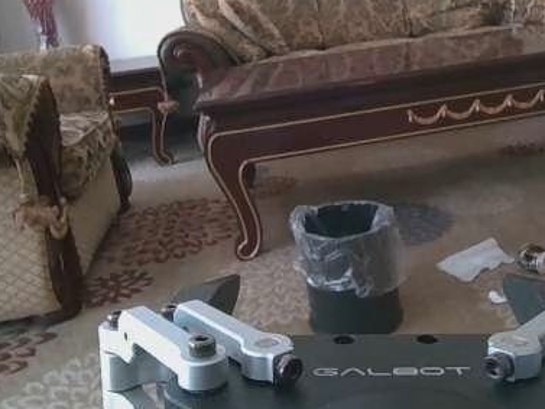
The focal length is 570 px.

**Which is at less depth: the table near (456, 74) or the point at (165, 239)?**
table near (456, 74)

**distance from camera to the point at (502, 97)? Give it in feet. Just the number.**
5.6

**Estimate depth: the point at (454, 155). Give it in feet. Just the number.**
8.1

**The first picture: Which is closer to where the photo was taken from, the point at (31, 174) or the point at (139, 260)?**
point at (31, 174)

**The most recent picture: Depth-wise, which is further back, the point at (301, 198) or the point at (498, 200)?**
point at (301, 198)

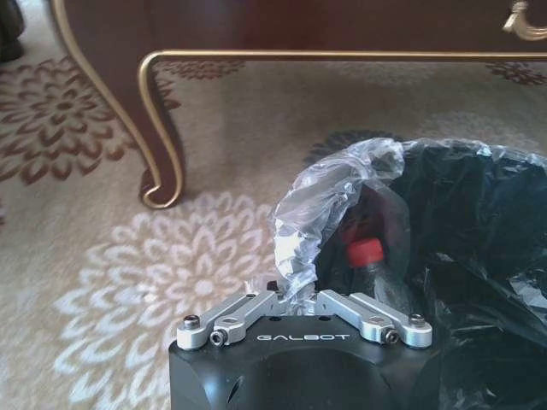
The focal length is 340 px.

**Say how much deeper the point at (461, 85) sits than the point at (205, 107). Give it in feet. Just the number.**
0.7

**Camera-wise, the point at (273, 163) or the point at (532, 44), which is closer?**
point at (532, 44)

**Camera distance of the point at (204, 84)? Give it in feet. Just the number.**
3.4

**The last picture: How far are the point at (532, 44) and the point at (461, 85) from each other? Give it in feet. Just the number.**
2.2

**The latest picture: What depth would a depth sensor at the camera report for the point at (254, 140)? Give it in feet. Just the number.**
2.8

